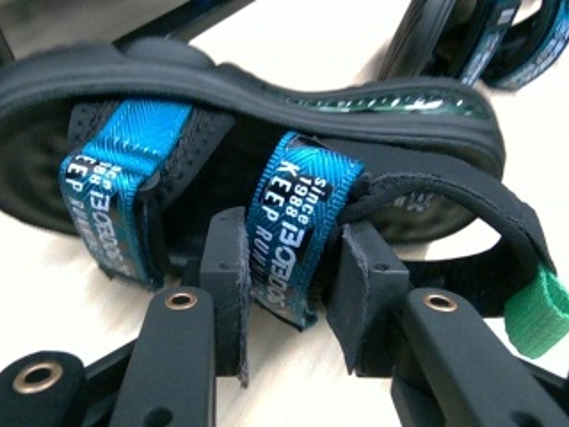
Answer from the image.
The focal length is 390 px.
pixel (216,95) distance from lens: 93 millimetres.
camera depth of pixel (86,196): 87 millimetres.
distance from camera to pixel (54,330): 154 millimetres.
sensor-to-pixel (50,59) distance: 90 millimetres.
